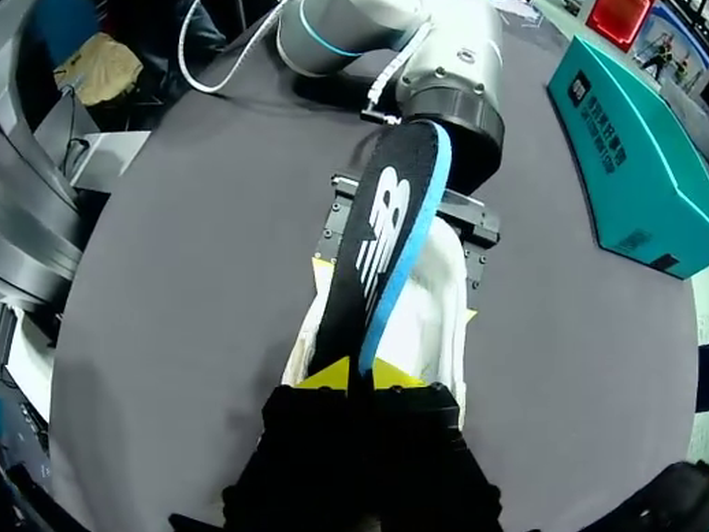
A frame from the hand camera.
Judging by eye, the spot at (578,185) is 31 centimeters from the camera.
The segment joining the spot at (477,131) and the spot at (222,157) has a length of 27 centimeters.
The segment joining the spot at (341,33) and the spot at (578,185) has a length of 36 centimeters.
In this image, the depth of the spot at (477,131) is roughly 13 centimeters.
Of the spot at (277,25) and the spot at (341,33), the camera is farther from the spot at (277,25).
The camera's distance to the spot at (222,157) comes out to 29 centimeters.
